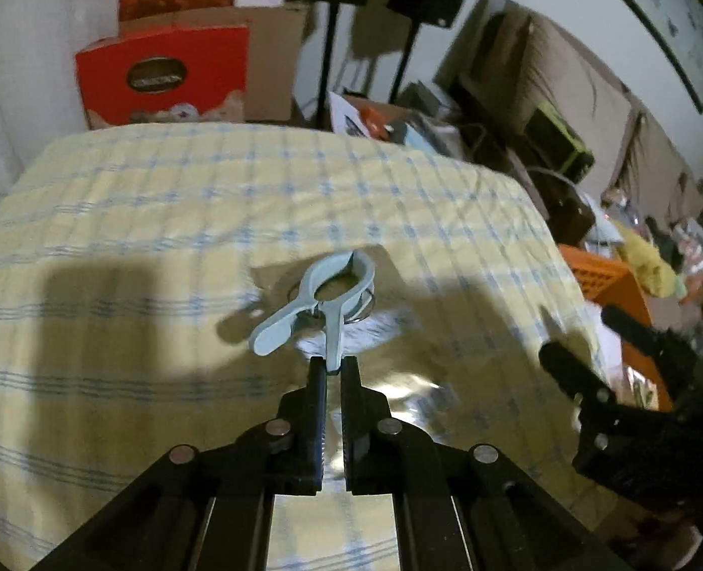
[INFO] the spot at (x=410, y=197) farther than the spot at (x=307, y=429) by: 6.6 inches.
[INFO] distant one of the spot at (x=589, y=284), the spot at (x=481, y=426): The spot at (x=589, y=284).
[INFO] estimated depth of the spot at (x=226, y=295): 6.4 inches.
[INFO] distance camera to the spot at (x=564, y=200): 16.0 inches.
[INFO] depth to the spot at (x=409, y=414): 5.9 inches.
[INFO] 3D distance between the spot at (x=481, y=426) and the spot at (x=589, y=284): 15.2 inches.
